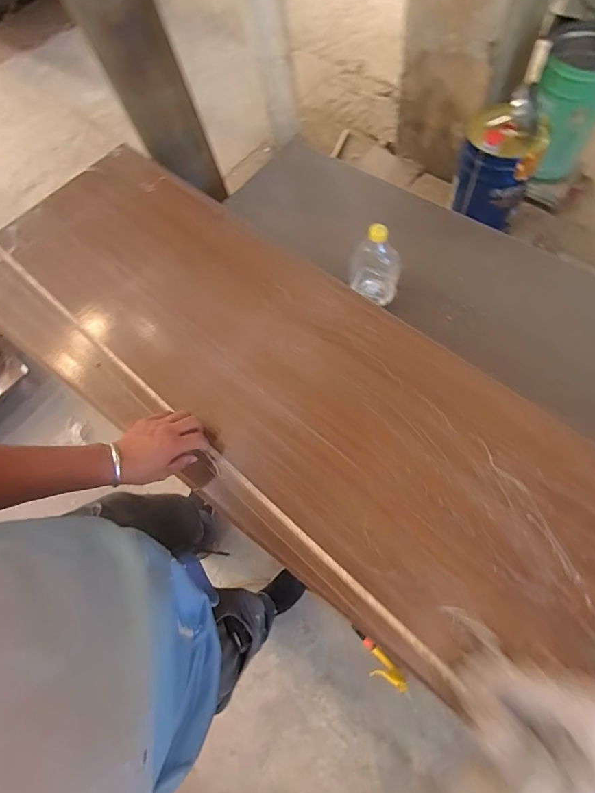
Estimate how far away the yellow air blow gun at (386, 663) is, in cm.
114.8
